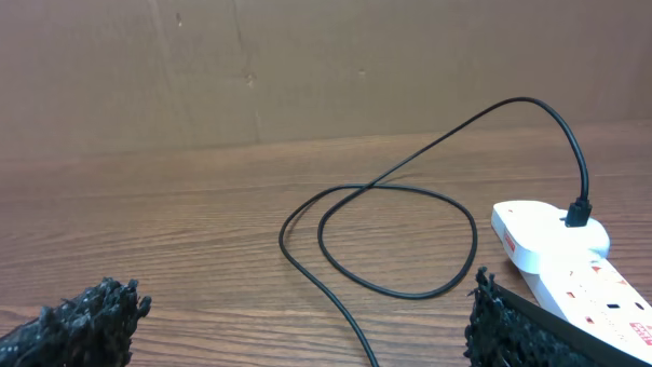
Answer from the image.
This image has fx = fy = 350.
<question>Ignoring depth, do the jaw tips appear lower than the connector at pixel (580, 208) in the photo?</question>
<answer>Yes</answer>
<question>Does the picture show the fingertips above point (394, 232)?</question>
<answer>No</answer>
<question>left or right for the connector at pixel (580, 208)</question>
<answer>Right</answer>
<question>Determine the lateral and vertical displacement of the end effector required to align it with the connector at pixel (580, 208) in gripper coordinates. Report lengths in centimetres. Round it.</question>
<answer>Right by 21 cm and down by 7 cm</answer>
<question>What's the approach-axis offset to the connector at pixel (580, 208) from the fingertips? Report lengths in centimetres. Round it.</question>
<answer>16 cm</answer>
